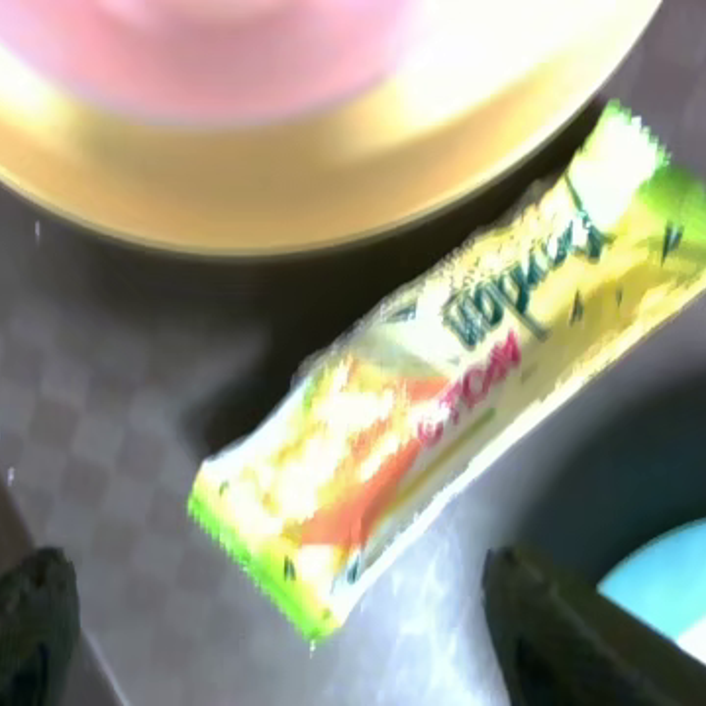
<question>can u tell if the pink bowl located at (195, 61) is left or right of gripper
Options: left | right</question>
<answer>left</answer>
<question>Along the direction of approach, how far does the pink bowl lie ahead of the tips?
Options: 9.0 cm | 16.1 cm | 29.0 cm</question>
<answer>9.0 cm</answer>
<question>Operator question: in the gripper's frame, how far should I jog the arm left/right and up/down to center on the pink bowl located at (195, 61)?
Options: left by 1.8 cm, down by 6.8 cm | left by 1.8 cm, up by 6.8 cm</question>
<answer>left by 1.8 cm, up by 6.8 cm</answer>
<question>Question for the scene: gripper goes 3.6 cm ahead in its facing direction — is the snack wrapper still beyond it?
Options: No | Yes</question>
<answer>Yes</answer>
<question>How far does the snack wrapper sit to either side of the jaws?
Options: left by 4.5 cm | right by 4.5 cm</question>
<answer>right by 4.5 cm</answer>
